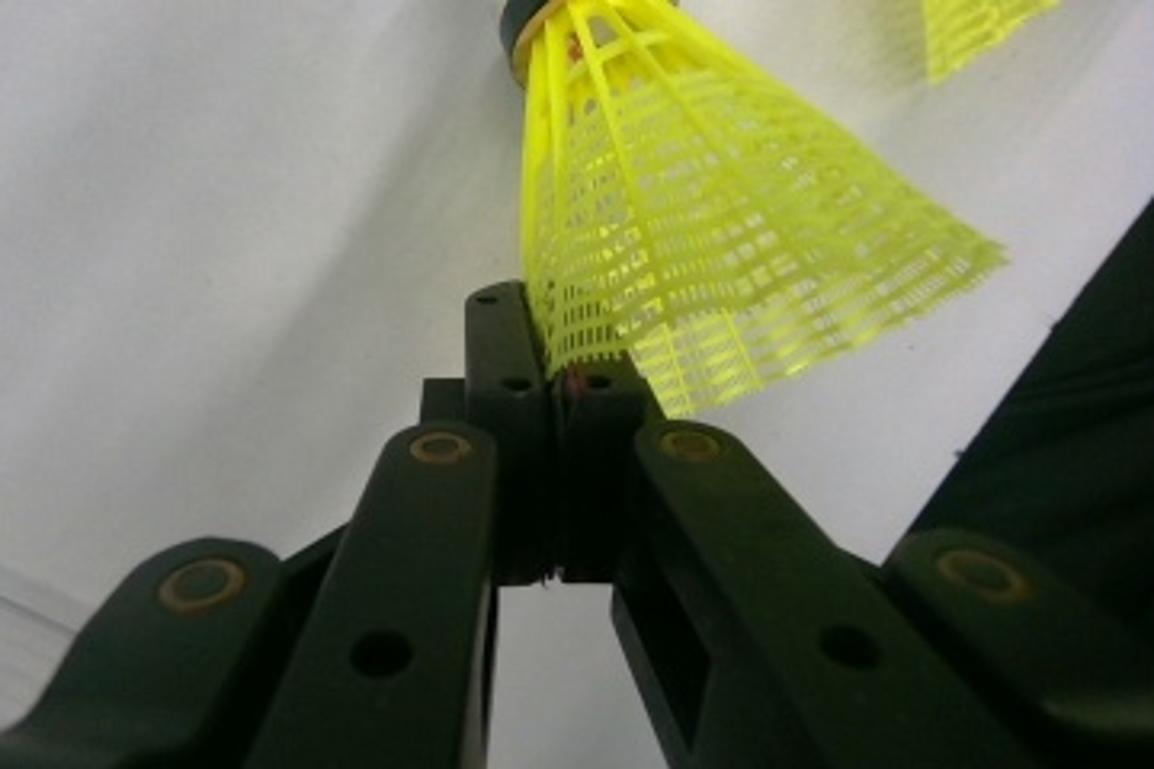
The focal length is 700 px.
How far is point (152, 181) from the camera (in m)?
0.125
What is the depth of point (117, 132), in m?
0.123
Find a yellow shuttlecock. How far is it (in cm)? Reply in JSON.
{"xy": [732, 245], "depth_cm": 8.7}
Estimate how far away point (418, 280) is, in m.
0.137
